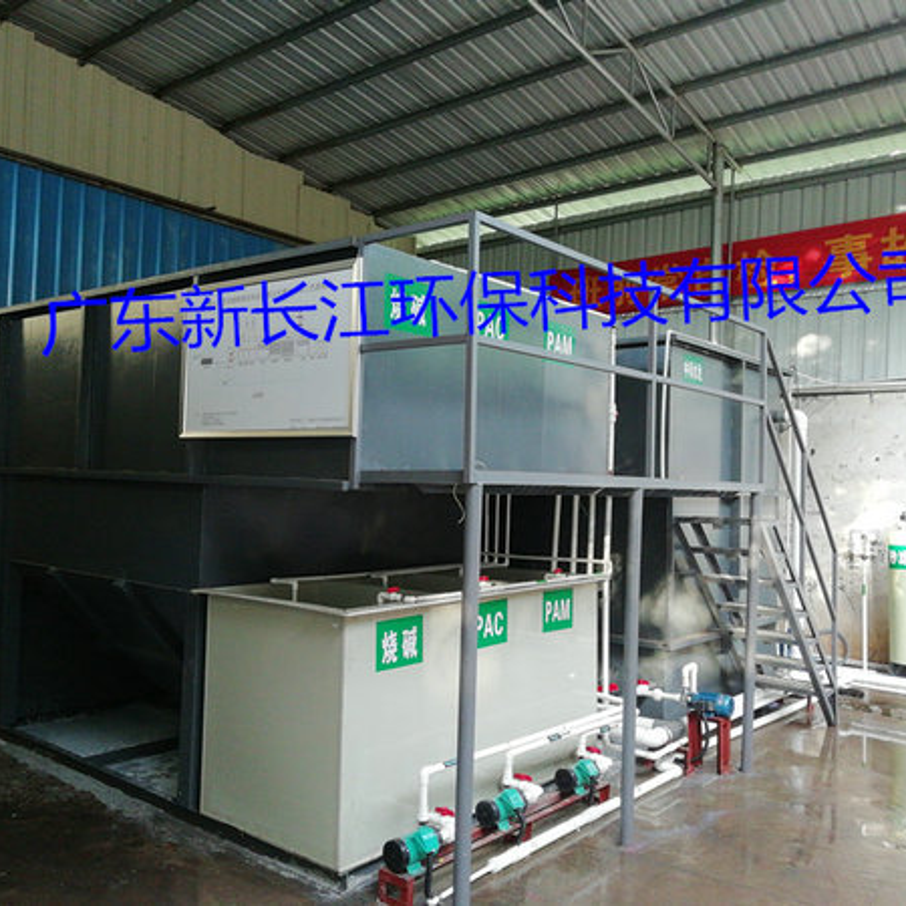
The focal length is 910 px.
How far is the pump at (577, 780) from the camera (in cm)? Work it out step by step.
Edge pixels: (554, 777), (599, 777)
True span: about 22.1 cm
Apparent span = 599 - 554 = 45 px
Distance = focal length * true span / apparent span = 910 * 22.1 / 45 = 446.9 cm
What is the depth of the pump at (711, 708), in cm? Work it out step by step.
Edge pixels: (687, 703), (734, 707)
True span: about 26.9 cm
Apparent span = sqrt((734 - 687)^2 + (707 - 703)^2) = 47 px
Distance = focal length * true span / apparent span = 910 * 26.9 / 47 = 520.8 cm
